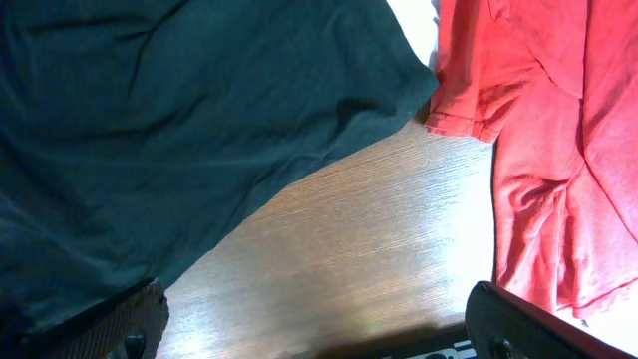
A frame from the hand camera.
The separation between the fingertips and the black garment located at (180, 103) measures 31.4 cm.
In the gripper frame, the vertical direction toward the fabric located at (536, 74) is up.
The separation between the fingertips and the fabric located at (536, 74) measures 31.8 cm.
